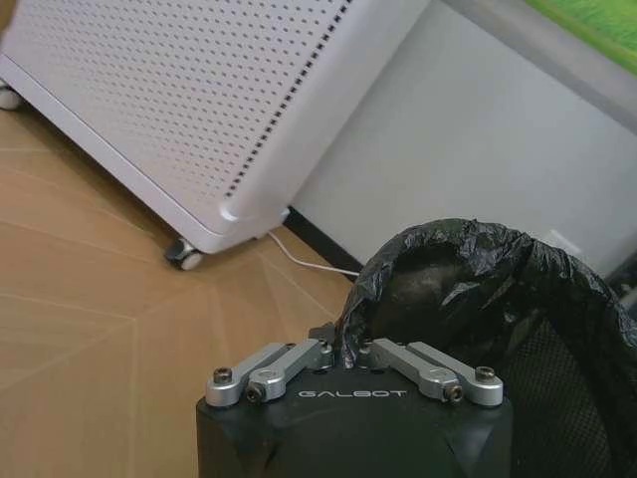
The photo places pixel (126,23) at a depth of 631mm.
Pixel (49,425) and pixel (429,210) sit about 879mm from each other.
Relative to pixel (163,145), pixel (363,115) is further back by 362mm.
